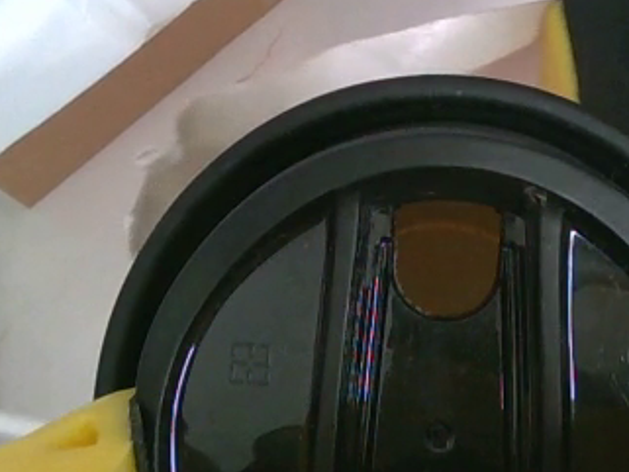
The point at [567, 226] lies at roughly 3.5 inches from the camera.
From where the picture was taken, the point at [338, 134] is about 3.8 inches away.
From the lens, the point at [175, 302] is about 3.7 inches away.
